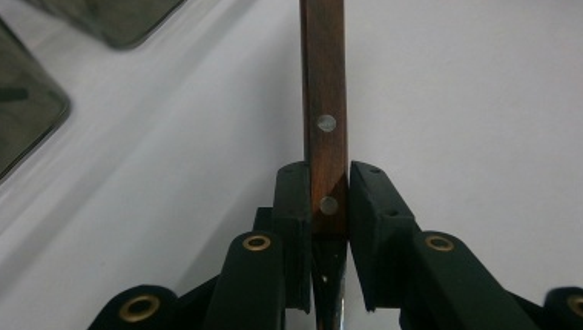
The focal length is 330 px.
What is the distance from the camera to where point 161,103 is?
0.145 m

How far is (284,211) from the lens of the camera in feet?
0.256

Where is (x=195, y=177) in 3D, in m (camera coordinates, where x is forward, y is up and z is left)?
(0.131, -0.005, 0.038)

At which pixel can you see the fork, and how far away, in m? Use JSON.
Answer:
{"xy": [324, 100], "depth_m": 0.096}

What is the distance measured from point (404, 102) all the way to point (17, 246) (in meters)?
0.162

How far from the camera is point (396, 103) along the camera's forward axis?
0.151 m

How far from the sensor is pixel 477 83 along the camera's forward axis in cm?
15.9

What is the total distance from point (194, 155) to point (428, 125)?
10.2 centimetres

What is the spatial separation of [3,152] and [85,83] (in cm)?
4.3

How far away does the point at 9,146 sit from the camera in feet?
0.401

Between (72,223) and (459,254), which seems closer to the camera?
(459,254)

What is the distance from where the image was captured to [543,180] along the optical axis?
0.139 metres

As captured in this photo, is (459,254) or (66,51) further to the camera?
(66,51)

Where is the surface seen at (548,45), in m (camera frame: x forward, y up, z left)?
(0.172, 0.063, -0.135)

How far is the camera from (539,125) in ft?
0.494

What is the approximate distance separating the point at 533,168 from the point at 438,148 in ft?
0.138

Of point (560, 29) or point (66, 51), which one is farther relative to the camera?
point (560, 29)

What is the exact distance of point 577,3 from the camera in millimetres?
187
